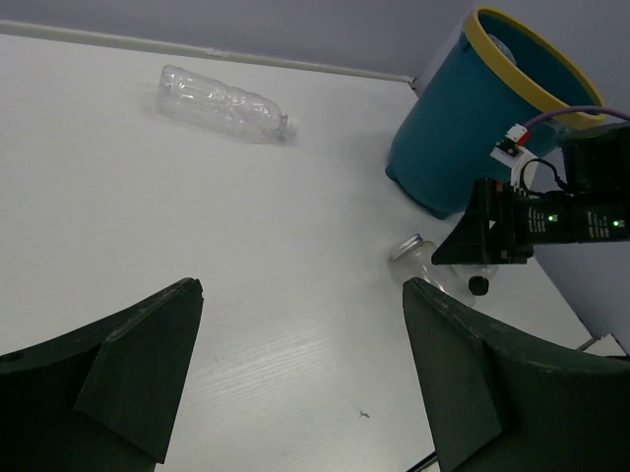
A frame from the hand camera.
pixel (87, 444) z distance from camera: 8 cm
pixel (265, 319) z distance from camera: 45 cm
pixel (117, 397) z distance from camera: 9 cm
